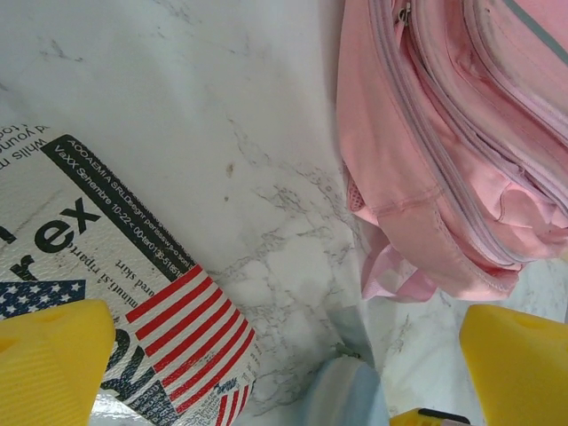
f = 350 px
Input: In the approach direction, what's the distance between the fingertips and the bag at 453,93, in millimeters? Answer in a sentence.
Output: Depth-wise, along the approach, the bag at 453,93 lies in front of the fingers by 147 mm.
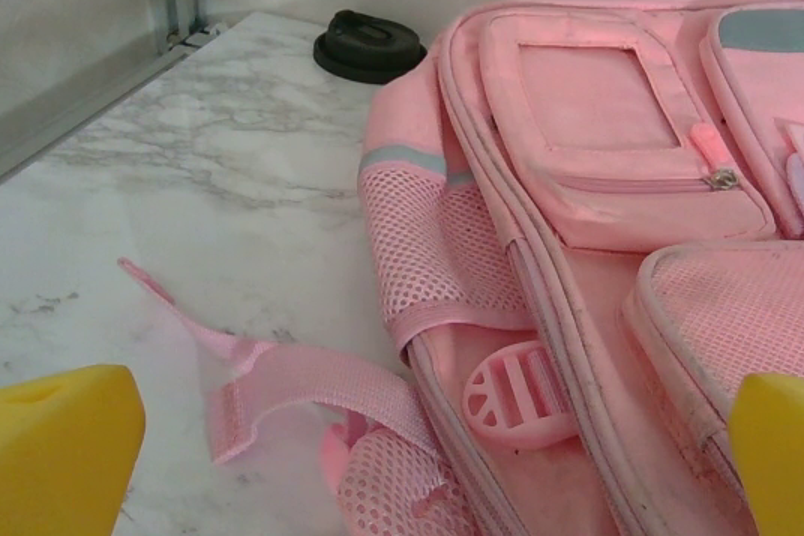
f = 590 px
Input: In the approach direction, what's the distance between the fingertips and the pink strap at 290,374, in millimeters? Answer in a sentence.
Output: Depth-wise, along the approach, the pink strap at 290,374 lies in front of the fingers by 75 mm.
